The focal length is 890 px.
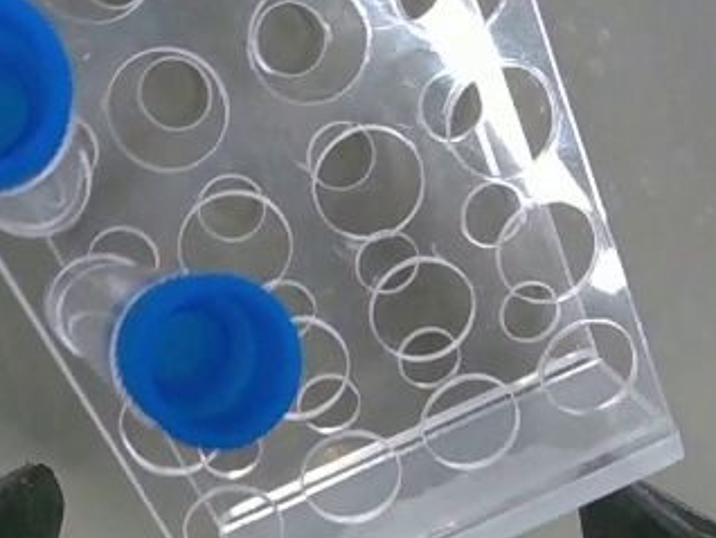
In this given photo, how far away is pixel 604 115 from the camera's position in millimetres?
154

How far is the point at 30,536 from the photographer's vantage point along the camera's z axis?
130 millimetres

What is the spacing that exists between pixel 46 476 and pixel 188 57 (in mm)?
71

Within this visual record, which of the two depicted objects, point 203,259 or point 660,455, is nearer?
point 203,259

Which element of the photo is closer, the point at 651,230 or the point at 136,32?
the point at 136,32

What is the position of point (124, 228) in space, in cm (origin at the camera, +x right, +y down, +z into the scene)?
(-3.9, -0.7, 14.7)

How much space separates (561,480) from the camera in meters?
0.172

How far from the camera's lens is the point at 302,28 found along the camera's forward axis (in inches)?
5.62

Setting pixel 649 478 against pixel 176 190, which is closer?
pixel 176 190

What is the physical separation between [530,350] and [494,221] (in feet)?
0.085

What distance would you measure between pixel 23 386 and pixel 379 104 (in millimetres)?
78

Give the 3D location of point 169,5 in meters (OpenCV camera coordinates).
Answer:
(-0.029, -0.040, 0.139)

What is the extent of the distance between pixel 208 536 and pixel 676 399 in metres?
0.095

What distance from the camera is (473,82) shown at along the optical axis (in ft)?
0.489

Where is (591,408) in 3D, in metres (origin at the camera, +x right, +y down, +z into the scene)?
(0.045, 0.027, 0.169)

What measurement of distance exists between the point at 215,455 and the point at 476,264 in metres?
0.059

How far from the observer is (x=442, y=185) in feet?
0.502

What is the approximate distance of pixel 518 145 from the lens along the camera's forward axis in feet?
0.503

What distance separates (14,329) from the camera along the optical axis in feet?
0.487

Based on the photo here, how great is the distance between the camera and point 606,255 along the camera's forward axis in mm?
161

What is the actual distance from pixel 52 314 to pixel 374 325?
56mm
